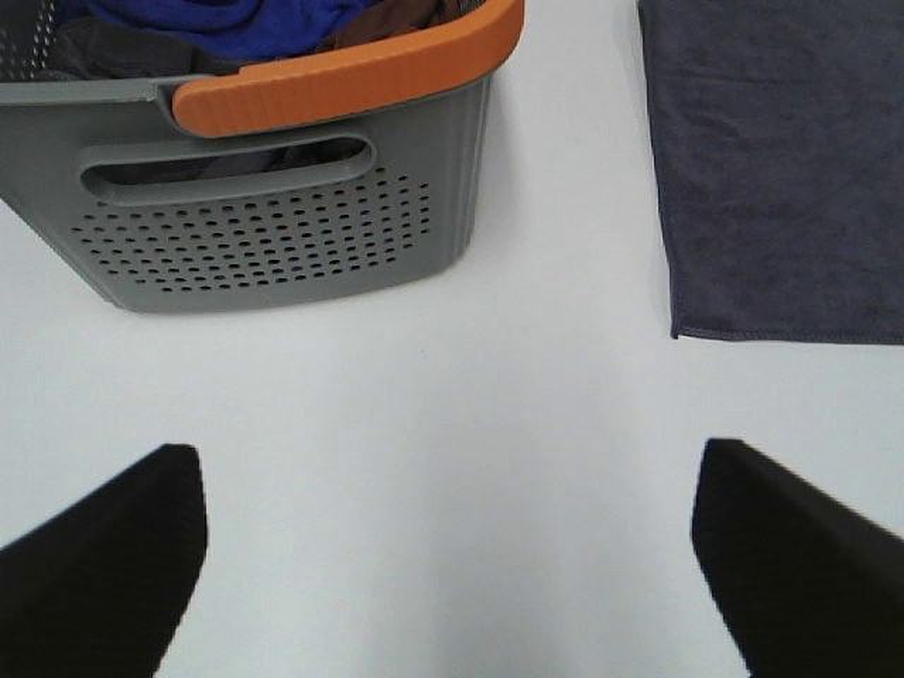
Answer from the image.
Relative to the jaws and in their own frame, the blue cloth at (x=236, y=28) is 13.7 cm left, 8.0 cm up and 40.9 cm forward.
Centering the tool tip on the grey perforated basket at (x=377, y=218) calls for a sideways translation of 3.3 cm left.
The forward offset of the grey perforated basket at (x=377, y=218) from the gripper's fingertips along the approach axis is 24.6 cm.
